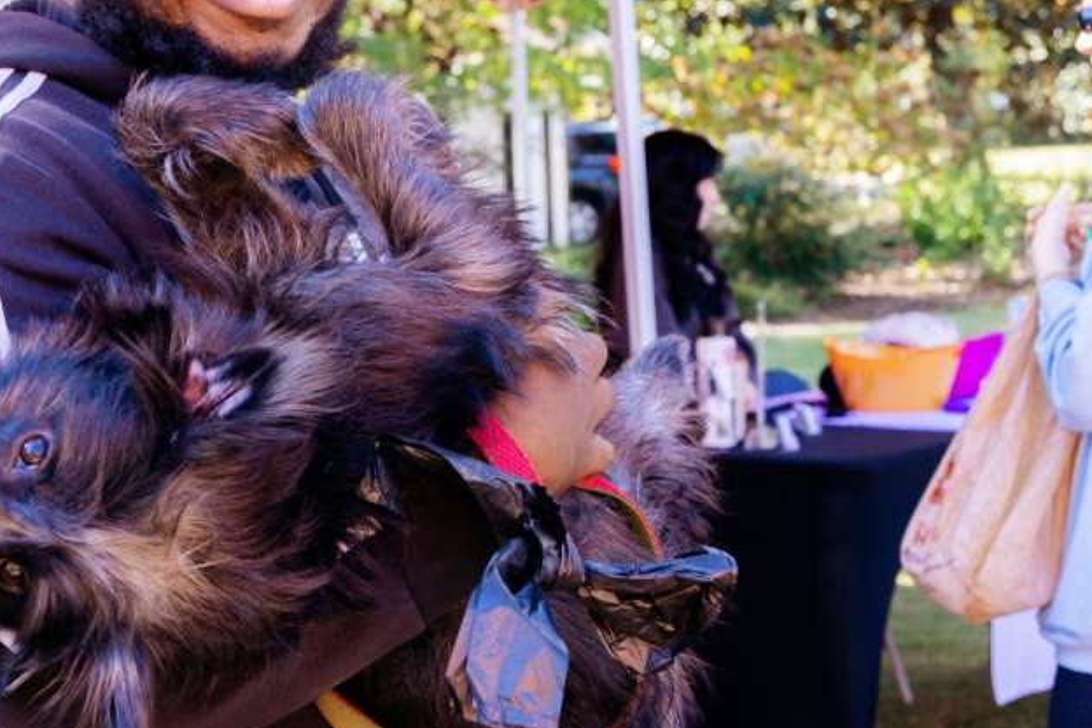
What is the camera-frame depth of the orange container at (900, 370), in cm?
536.7
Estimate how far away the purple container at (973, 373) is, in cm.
555.5
